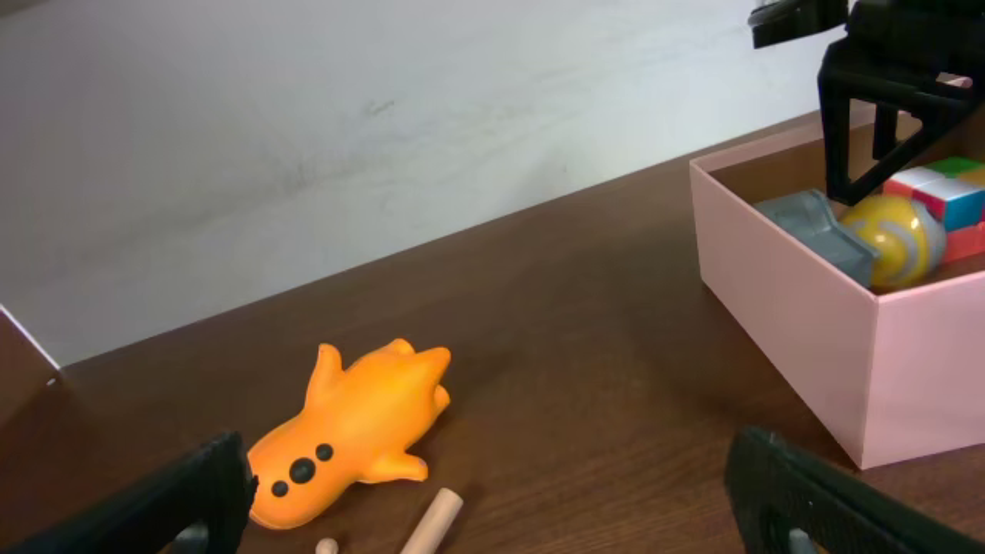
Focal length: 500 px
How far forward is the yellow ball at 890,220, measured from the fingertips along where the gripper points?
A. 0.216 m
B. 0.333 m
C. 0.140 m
A.
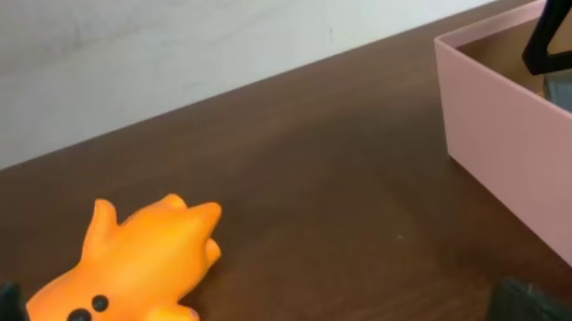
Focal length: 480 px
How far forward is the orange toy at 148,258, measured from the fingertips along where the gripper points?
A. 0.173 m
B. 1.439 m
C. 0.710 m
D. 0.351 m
A.
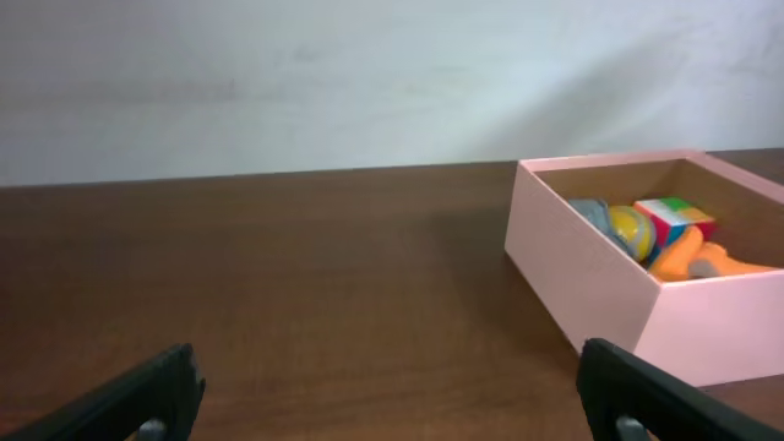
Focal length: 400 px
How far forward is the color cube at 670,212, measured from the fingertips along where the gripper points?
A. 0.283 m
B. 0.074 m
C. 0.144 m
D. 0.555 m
A.
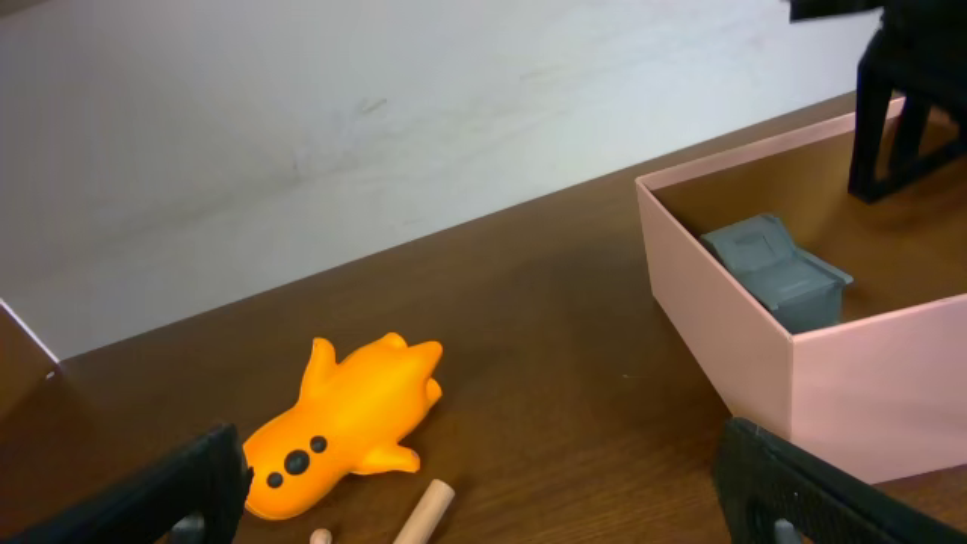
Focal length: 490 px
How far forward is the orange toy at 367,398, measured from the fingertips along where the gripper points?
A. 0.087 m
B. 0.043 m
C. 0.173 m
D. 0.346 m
C.
